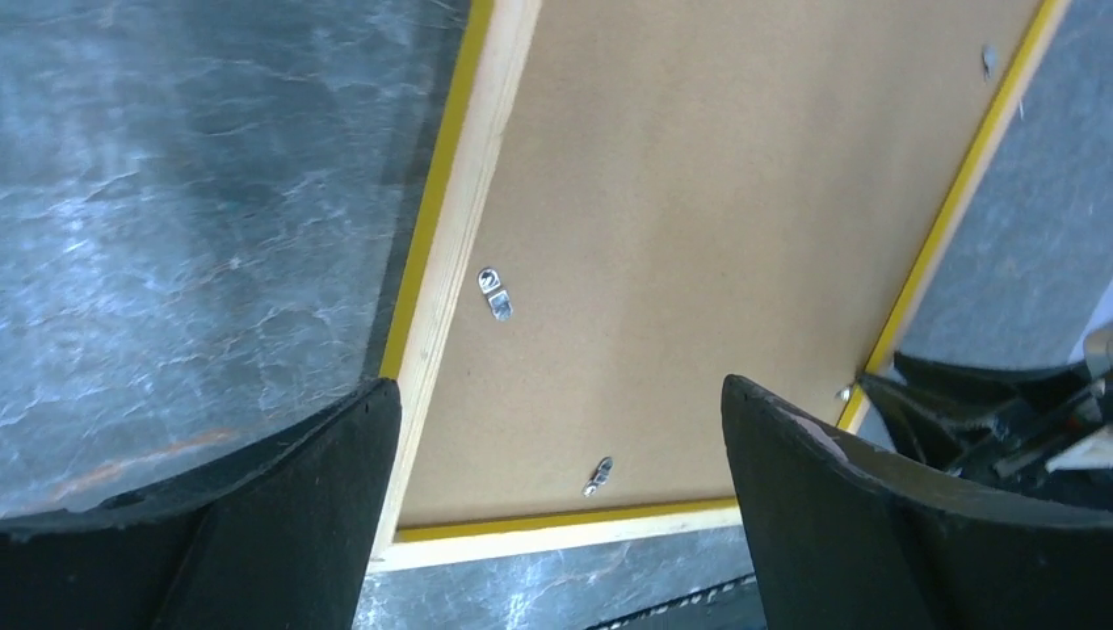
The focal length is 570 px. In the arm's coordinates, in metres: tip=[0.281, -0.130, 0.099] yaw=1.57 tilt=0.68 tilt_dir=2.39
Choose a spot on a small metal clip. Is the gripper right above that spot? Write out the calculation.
Small metal clip: pixel (492, 289)
Going straight down, the gripper lands at: (454, 292)
Offset right in the image ≈ 0.016 m
Offset up in the image ≈ -0.002 m
Image right, in the arm's axes = (cos(yaw), sin(yaw)) = (cos(1.57), sin(1.57)) = (0.001, 1.000)
Image up, in the arm's axes = (-sin(yaw), cos(yaw)) = (-1.000, 0.001)
Move = offset right × image right + offset up × image up = 0.016 × (0.001, 1.000) + (-0.002) × (-1.000, 0.001) = (0.002, 0.016) m
New position = tip + move = (0.281, -0.130) + (0.002, 0.016) = (0.283, -0.114) m
Distance to move = √(0.002² + 0.016²) = 0.016 m
Lined up (within 0.02 m)? 0.016 < 0.02, so yes
